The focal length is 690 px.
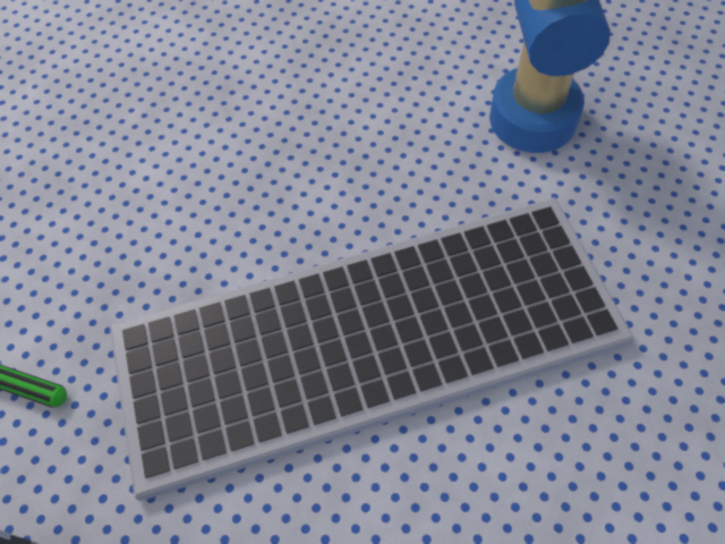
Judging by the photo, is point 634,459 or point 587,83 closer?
point 634,459

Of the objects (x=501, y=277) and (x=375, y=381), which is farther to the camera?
(x=501, y=277)

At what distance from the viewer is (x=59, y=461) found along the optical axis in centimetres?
47.3

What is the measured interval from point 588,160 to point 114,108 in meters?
0.425

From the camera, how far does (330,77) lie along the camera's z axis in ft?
2.109

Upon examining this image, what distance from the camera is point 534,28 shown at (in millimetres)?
487

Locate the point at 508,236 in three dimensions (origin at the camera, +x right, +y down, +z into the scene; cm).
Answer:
(11.2, -2.7, 53.1)

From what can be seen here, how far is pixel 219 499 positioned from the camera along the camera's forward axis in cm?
45.7

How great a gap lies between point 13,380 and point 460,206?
0.360 m

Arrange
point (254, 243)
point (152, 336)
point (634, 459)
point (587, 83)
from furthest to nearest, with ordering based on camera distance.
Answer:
point (587, 83) > point (254, 243) > point (152, 336) > point (634, 459)

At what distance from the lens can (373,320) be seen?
19.66 inches

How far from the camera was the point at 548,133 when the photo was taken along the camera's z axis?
0.564 metres

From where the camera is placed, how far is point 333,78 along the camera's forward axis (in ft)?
2.106

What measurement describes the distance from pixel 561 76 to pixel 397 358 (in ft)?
0.827

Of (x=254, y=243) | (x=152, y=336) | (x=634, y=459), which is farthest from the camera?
(x=254, y=243)

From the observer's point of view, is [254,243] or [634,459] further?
[254,243]

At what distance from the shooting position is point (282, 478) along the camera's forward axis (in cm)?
46.2

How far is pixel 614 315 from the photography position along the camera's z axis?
1.635 ft

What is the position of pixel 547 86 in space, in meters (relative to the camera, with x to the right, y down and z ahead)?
(0.145, -0.145, 0.540)

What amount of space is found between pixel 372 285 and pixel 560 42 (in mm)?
219

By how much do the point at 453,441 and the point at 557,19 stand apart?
0.297 metres

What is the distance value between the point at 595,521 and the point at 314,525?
18.0cm

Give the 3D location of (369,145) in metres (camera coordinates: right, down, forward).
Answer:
(0.006, -0.110, 0.601)
